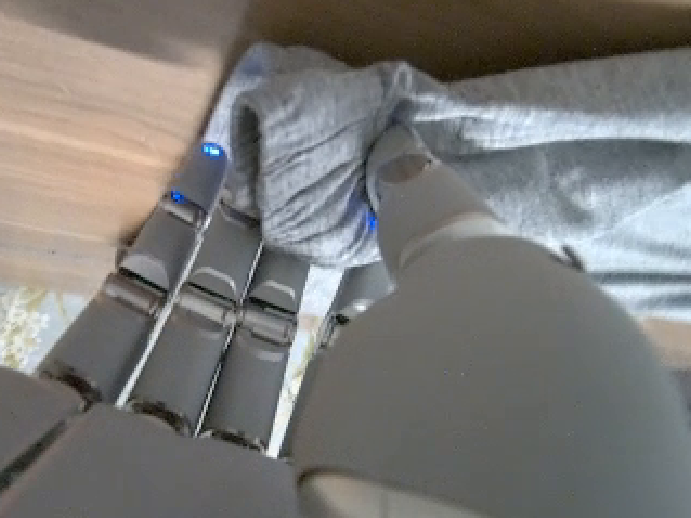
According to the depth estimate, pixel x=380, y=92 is 128 mm from the camera.
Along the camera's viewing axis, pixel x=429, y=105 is 136 mm out.
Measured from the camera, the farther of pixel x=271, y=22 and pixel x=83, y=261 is pixel x=83, y=261.
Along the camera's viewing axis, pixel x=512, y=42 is 154 mm out.
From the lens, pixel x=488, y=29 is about 150 mm away.
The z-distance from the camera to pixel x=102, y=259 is 436 mm.
